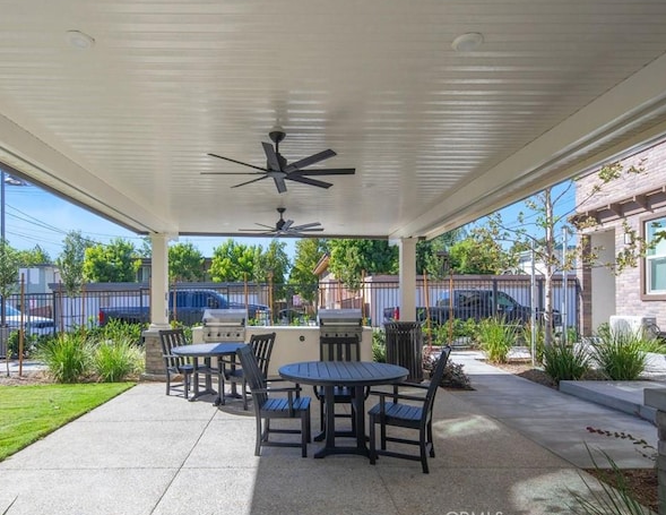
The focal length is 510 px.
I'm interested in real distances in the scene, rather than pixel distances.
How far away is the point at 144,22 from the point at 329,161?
115 inches

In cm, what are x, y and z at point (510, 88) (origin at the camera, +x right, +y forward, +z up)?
(125, 355, 118)

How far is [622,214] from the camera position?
36.5 feet

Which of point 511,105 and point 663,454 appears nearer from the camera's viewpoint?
point 663,454

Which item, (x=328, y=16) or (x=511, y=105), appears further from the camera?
(x=511, y=105)

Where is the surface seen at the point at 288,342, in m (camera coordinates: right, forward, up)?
(-0.81, 9.54, -1.57)

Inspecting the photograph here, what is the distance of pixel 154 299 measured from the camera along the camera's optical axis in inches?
375

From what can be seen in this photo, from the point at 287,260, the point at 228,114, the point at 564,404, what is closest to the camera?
the point at 228,114

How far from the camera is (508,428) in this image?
5633 millimetres

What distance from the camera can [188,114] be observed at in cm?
405

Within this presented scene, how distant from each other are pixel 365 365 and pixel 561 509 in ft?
7.53

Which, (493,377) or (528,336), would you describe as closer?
(493,377)

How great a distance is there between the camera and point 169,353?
302 inches

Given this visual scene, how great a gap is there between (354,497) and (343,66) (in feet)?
9.78

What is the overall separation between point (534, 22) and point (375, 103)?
1.39 m

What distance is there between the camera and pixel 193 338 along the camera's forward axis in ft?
30.1

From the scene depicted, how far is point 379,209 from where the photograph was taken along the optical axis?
8.19 metres

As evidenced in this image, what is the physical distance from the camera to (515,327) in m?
10.9

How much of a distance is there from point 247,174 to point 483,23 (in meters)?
3.31

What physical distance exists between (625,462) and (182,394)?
567cm

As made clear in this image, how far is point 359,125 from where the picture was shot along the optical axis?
433 cm

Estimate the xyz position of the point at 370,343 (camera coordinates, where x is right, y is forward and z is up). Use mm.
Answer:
(692, 9484, -1585)

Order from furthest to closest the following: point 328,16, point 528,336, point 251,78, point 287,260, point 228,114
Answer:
1. point 287,260
2. point 528,336
3. point 228,114
4. point 251,78
5. point 328,16
